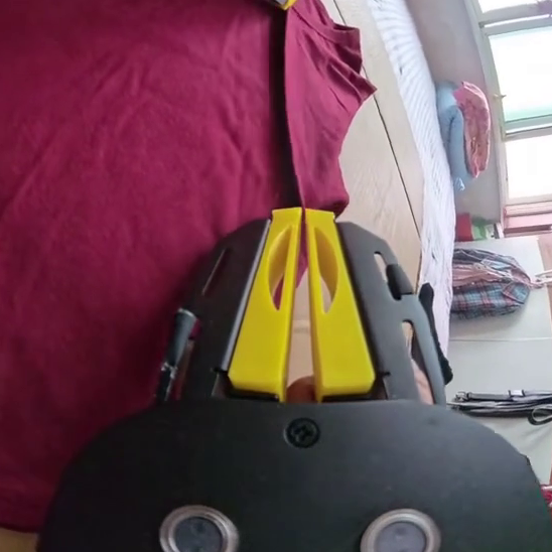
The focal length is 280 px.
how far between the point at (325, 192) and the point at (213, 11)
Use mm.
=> About 296 millimetres.
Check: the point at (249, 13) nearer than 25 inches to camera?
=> Yes
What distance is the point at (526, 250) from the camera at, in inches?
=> The depth is 120.0 inches.
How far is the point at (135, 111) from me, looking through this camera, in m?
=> Maybe 0.206 metres.
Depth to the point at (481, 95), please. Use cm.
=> The depth is 217.9 centimetres.
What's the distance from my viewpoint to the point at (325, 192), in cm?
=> It's about 38.9 centimetres away.
